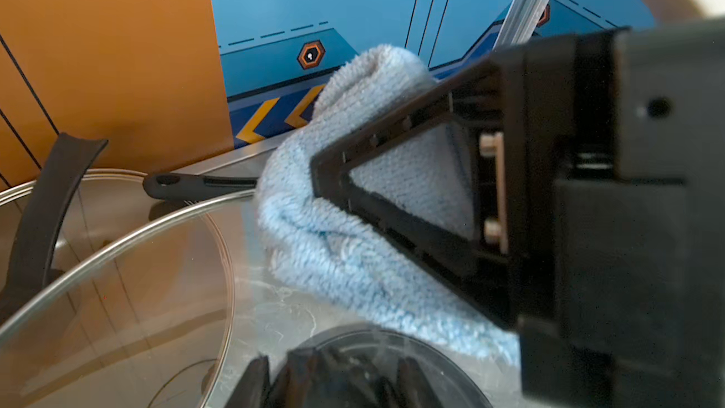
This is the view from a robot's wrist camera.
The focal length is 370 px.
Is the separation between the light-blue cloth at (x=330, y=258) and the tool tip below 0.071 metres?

Yes

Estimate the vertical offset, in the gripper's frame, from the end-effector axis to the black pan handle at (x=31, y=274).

Down by 0.106 metres

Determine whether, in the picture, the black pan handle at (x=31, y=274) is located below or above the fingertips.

Above

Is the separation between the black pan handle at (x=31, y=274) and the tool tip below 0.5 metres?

Yes

